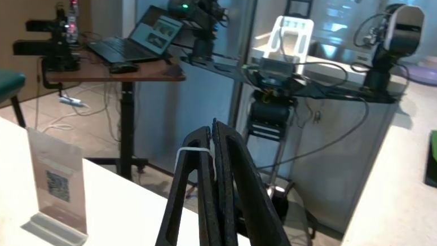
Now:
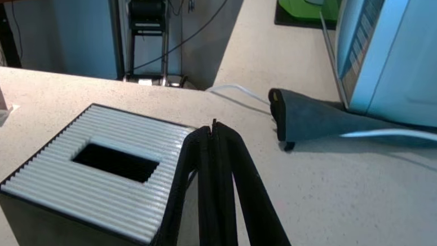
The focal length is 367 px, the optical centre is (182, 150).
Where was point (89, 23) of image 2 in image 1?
[207, 107]
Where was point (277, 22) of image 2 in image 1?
[427, 180]
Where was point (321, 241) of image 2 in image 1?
out of view
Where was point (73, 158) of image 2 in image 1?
out of view
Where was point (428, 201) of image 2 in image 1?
out of view
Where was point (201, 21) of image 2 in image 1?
[325, 134]
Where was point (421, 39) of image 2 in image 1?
out of view
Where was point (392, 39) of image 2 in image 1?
out of view
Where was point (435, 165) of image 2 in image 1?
out of view
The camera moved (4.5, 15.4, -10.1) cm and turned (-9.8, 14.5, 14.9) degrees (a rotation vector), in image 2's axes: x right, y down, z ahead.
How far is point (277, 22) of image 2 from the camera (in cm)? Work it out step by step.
In image 1: (427, 180)
Lens distortion: small
With the camera's turn undone = (427, 180) rotated by (9.8, -14.5, -14.9) degrees = (305, 72)
Parallax in y = 72 - 22 = 50 px
Pixels from centre = 72 - 150 = -78 px
Depth = (focal length · move down - pixels from centre · move ahead) / parallax = (367 · 15.4 - (-78) · (-10.1)) / 50 = (5651.8 - 787.8) / 50 = 4864 / 50 = 97.3 cm
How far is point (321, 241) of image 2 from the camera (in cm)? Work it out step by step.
In image 1: out of view, so can't triangulate
Estimated depth ≈ 42.0 cm
